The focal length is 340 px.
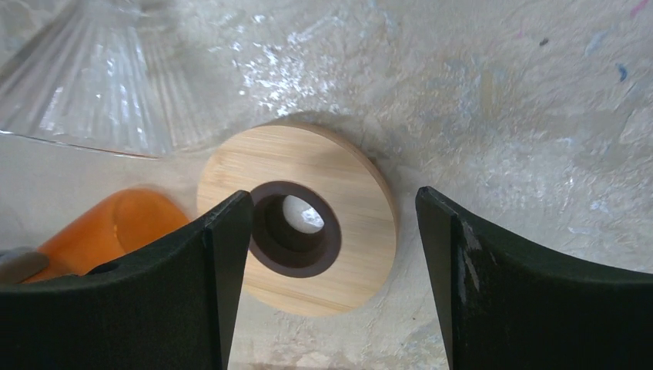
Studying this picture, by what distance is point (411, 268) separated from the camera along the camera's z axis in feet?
0.659

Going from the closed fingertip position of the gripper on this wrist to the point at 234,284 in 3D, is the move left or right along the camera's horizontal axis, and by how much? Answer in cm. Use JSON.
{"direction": "left", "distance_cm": 3.4}

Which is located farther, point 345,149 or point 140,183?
point 140,183

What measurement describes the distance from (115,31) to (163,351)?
0.210 meters

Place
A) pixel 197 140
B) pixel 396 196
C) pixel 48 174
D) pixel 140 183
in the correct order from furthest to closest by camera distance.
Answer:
pixel 48 174, pixel 140 183, pixel 197 140, pixel 396 196

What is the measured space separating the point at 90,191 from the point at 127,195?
4.8 cm

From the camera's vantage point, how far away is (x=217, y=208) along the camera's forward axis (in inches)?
4.97

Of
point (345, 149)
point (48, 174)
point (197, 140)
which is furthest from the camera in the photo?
point (48, 174)

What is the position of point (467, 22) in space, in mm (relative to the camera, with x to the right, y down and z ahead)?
(60, -75, 149)

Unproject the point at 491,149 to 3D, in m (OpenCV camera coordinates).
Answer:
(0.079, -0.020, 0.164)

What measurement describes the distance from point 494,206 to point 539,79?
64 millimetres

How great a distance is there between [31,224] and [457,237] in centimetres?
36.7

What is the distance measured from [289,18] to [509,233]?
14.6 centimetres

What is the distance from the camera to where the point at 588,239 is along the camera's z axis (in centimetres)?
16.5

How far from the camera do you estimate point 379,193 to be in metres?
0.162

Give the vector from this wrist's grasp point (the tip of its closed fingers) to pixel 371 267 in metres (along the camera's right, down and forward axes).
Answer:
(0.022, 0.015, 0.029)

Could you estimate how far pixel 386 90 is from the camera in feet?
0.556

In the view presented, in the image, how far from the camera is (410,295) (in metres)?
0.208

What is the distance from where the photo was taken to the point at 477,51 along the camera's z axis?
151 millimetres

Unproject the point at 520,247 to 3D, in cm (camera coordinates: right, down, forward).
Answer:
(4.5, 1.4, 8.1)

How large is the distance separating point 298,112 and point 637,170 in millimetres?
165

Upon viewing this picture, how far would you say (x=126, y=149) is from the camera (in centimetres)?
23.4

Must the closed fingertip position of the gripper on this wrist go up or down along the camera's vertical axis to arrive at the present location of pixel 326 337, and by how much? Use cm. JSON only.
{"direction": "down", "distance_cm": 8.0}

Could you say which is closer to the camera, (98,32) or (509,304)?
(509,304)

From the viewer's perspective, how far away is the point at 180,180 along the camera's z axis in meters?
0.230

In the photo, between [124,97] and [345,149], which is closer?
[345,149]

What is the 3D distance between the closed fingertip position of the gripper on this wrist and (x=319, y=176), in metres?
0.039
